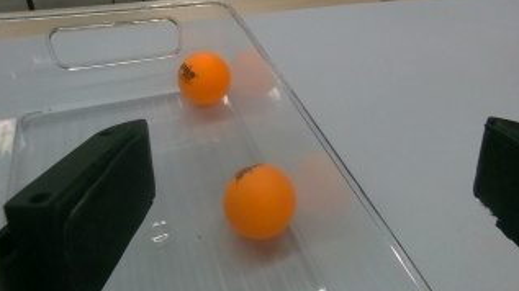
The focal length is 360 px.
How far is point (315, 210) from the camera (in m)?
0.228
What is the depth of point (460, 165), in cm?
27.3
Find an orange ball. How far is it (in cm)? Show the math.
Position in the image: (259, 200)
Endpoints: (259, 164), (259, 237)
Apparent span = 237 - 164 = 73 px
True span ≈ 3.9 cm
Distance = focal length * true span / apparent span = 360 * 3.9 / 73 = 19.2 cm
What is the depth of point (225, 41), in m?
0.292
